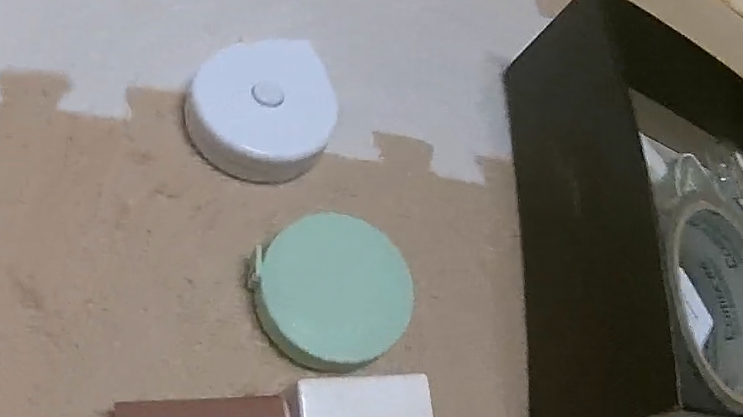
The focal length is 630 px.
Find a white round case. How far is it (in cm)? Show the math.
Location: (260, 121)
Opposite edges: (185, 123), (337, 102)
Apparent size = √((337 − 185)² + (123 − 102)²) = 153 px
Real size ≈ 5.4 cm
Depth = focal length × real size / apparent size = 630 × 5.4 / 153 = 22.2 cm
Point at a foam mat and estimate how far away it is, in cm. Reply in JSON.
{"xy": [94, 271], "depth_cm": 18.5}
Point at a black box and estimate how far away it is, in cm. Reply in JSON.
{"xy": [574, 220], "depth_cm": 21.3}
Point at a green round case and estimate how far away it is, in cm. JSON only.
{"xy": [334, 293], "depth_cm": 19.3}
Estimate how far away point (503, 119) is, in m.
0.27
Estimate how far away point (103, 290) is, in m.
0.18
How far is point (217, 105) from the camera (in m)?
0.20
